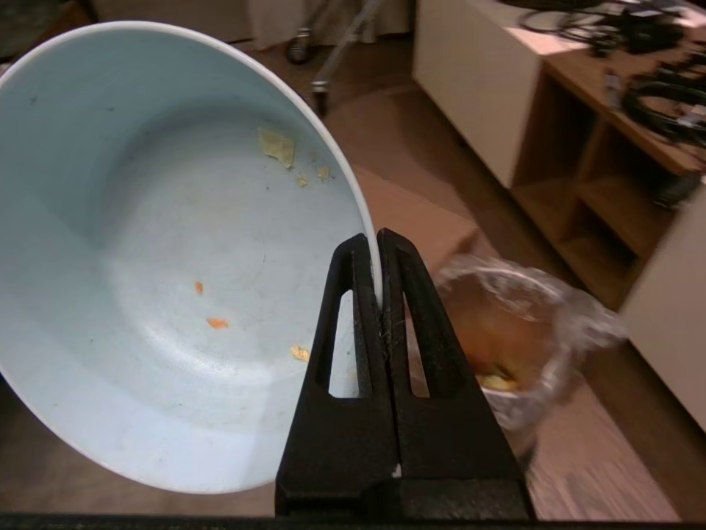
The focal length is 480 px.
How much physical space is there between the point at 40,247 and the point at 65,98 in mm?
52

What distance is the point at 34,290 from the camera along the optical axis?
15.3 cm

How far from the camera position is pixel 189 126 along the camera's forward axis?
0.521ft

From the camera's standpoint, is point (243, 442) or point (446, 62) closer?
point (243, 442)

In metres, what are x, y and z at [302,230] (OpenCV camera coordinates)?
(-0.018, -0.012, 0.169)

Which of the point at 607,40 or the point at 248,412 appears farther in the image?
the point at 607,40

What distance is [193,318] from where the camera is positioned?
0.597ft

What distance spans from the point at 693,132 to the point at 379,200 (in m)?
0.639

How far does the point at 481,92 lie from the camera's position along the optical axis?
113.4cm

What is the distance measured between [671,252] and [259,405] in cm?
70.4

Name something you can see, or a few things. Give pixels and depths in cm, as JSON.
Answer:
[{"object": "dish", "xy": [157, 258], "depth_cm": 17.7}]

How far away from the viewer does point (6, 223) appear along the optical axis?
0.144m

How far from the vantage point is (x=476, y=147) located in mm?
1226

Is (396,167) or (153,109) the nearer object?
(153,109)

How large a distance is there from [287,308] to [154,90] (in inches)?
3.43

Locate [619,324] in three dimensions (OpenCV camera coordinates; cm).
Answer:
(30.3, 6.9, 54.7)

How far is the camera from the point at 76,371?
0.514 ft

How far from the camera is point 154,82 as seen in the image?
5.53 inches
